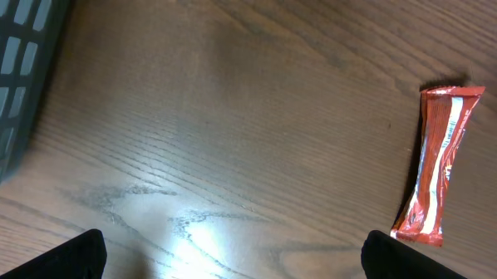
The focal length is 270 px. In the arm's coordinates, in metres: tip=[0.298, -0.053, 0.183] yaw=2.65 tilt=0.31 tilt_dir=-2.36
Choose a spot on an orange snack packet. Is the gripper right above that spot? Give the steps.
Orange snack packet: at (448, 102)
Where the gripper would land: (214, 152)
Gap right in the picture ≈ 0.240 m
Gap up in the picture ≈ 0.056 m
Picture right, in the arm's axes = (cos(yaw), sin(yaw)) = (cos(2.65), sin(2.65)) = (-0.882, 0.472)
Picture up, in the arm's axes = (-sin(yaw), cos(yaw)) = (-0.472, -0.882)
Move = gap right * picture right + gap up * picture up = 0.240 * (-0.882, 0.472) + 0.056 * (-0.472, -0.882) = (-0.238, 0.064) m
Target = tip + move = (0.298, -0.053) + (-0.238, 0.064) = (0.060, 0.011) m
Length of the move = sqrt((-0.238)^2 + 0.064^2) = 0.246 m
Lined up (within 0.02 m)? 0.246 >= 0.02, so no
